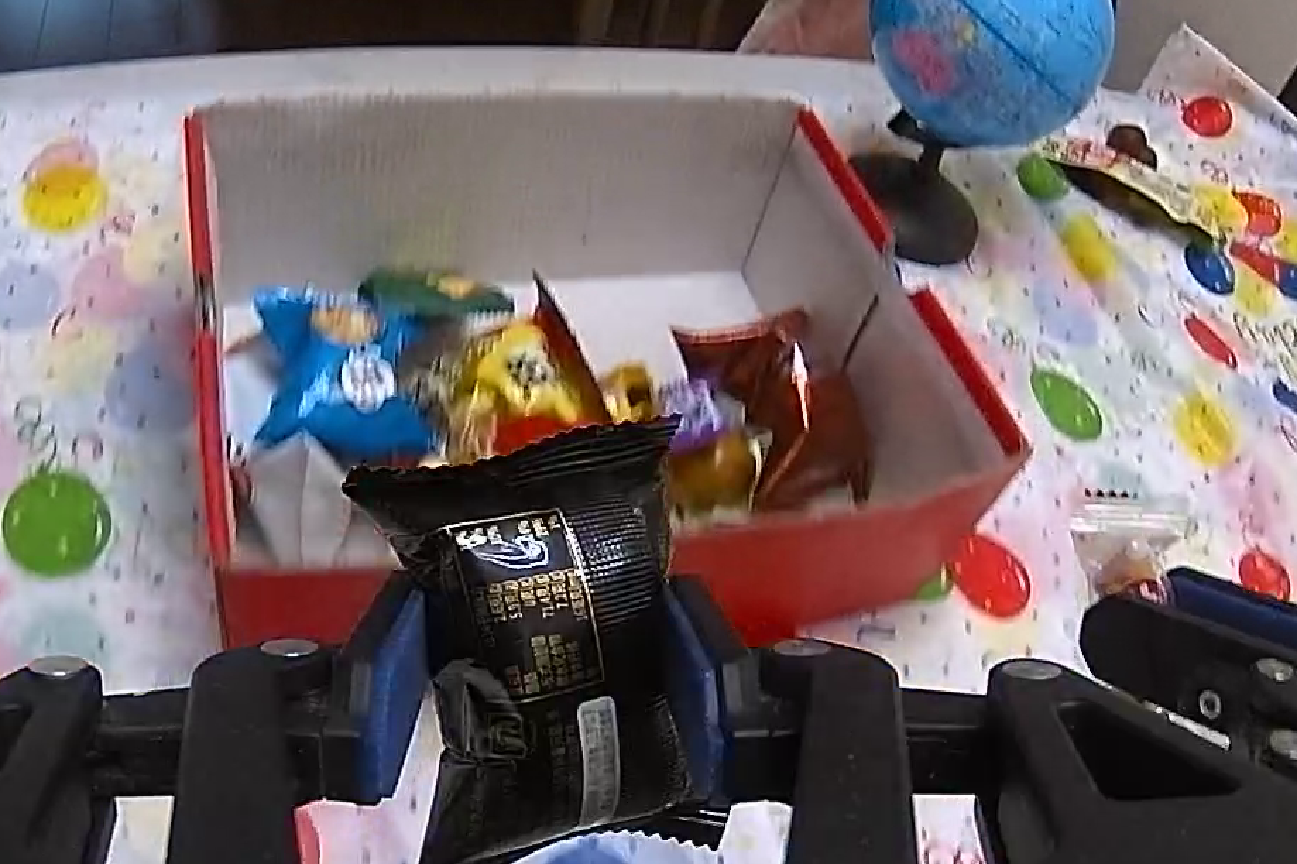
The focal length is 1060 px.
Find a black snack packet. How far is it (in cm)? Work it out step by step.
Location: (535, 554)
Opposite edges: (508, 455), (577, 830)
Apparent span = √((577 - 508)² + (830 - 455)²) = 381 px
Actual span ≈ 5.5 cm
Distance = focal length · actual span / apparent span = 1060 · 5.5 / 381 = 15.3 cm
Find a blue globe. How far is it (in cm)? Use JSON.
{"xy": [990, 6], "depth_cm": 46.5}
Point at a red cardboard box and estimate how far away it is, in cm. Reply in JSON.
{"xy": [661, 211], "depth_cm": 49.9}
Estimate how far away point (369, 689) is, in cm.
10.5
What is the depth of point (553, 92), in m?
0.441
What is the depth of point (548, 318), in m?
0.419
